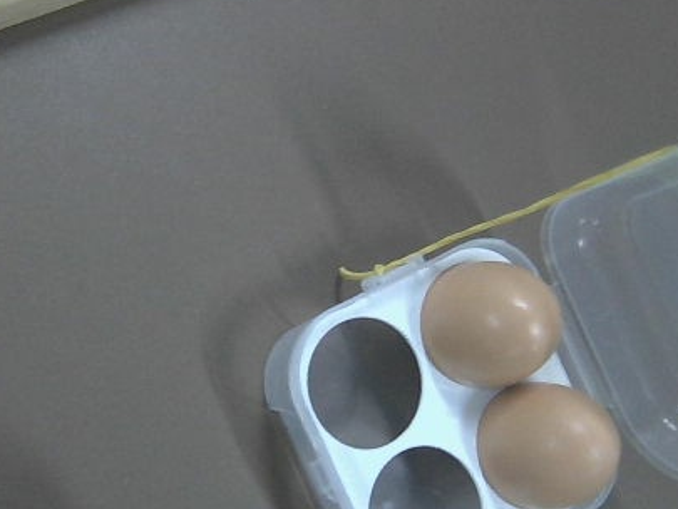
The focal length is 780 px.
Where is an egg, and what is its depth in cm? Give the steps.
Pixel: (548, 446)
Edge pixels: (477, 445), (620, 445)
Size in the image = 620 - 477 = 143 px
Real size ~ 4.4 cm
Depth = focal length * real size / size in the image = 780 * 4.4 / 143 = 24.0 cm
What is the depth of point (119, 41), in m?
0.277
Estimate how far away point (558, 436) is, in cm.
24.7
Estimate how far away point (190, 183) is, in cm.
27.7
